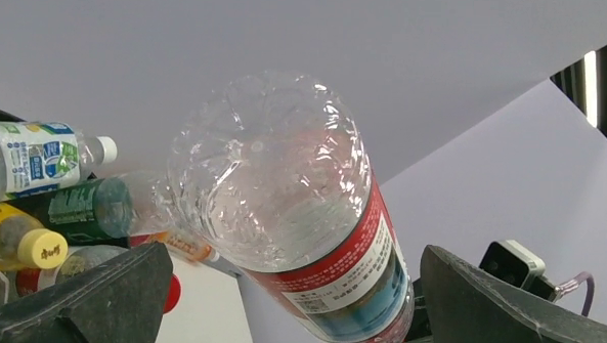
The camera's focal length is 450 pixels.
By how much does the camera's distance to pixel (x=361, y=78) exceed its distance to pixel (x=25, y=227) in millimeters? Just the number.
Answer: 527
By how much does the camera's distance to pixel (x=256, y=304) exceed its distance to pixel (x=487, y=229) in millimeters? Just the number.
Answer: 205
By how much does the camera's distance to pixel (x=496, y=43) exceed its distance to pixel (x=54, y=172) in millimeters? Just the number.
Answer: 495
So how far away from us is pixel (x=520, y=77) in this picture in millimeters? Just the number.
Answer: 1005
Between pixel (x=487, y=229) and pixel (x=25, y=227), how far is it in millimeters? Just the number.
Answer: 885
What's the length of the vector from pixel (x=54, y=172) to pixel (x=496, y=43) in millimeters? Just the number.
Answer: 838
